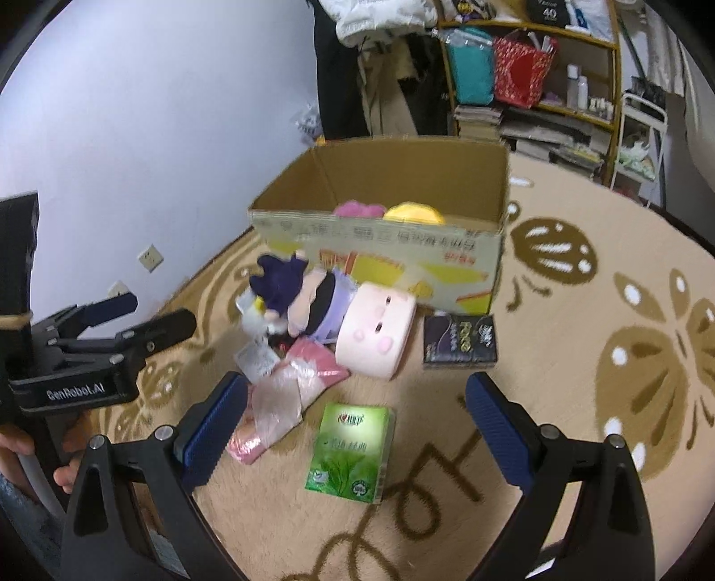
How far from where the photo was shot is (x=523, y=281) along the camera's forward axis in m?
0.26

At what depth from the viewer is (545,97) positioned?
651mm

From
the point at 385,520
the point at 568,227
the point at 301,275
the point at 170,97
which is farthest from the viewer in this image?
the point at 170,97

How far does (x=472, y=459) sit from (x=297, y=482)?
145mm

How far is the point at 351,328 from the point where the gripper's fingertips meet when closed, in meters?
0.09

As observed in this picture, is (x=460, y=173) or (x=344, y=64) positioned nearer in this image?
(x=460, y=173)

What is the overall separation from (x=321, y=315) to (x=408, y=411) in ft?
0.37

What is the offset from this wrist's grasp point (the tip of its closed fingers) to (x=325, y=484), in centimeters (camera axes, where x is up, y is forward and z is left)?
(-9.9, 3.5, 2.4)

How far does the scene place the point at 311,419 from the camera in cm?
22.6

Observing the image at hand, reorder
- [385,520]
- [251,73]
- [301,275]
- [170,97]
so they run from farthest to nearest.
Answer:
[251,73] → [170,97] → [301,275] → [385,520]

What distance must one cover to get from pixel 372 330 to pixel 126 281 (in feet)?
3.79

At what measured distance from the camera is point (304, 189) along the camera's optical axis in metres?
0.33

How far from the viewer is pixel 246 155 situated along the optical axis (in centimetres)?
100.1

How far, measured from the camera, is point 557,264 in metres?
0.25

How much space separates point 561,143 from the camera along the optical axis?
2.337ft

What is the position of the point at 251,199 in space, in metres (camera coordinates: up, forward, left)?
(0.437, 1.132, 0.478)

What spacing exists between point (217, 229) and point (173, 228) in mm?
209

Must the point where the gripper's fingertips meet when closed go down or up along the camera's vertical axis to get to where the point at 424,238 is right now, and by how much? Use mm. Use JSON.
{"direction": "up", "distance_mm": 77}

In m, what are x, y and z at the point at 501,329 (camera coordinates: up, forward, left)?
(-0.031, 0.233, -0.135)

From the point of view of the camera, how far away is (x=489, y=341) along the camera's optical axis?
209 mm

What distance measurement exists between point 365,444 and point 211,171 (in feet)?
3.76

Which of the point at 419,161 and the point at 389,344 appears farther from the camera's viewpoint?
the point at 419,161

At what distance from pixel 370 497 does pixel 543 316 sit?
22.2cm

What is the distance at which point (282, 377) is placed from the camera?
0.23 meters

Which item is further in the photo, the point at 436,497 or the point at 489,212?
the point at 489,212

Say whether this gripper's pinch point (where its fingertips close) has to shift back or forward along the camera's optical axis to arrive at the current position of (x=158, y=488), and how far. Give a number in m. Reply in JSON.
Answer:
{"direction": "back", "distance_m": 0.088}

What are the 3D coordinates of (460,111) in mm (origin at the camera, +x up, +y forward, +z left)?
(741, 867, -413)
